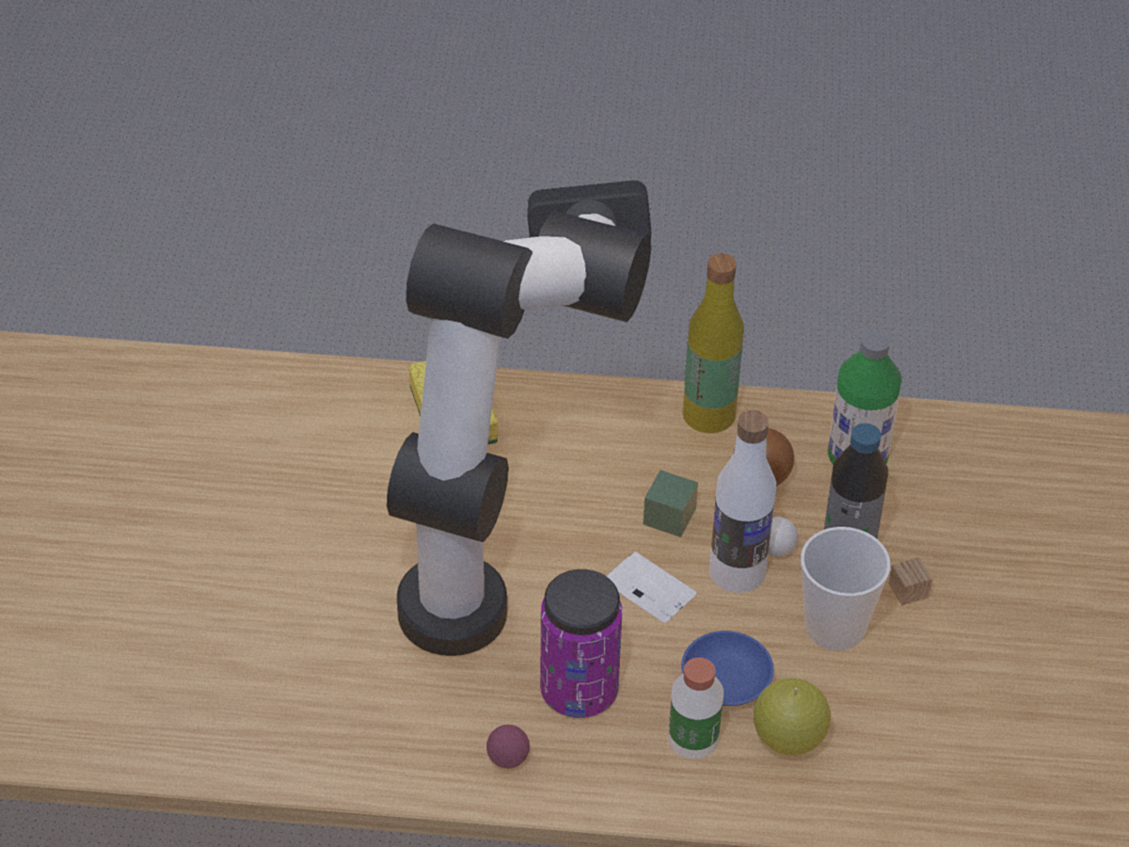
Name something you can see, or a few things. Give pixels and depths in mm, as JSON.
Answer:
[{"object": "block", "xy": [910, 581], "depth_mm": 2420}]

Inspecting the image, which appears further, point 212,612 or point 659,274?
point 659,274

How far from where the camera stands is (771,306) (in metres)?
3.638

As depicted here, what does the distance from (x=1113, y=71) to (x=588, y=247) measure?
2121mm

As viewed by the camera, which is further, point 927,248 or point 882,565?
point 927,248

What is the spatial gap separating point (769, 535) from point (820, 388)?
1139mm

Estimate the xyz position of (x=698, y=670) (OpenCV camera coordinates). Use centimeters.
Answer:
(12.8, 23.7, 223.7)

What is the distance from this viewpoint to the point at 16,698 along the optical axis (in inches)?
92.18

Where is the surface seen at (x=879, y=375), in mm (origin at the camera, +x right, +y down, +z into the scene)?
(332, -50, 2465)

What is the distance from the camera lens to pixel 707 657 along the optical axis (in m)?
2.381

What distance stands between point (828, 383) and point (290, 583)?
1297mm

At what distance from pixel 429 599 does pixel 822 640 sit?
0.404m

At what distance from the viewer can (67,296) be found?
3631 millimetres

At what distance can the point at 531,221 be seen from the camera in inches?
93.47

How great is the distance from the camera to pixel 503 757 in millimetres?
2264

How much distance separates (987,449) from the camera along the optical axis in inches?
102.01

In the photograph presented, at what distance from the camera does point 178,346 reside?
268.4 cm
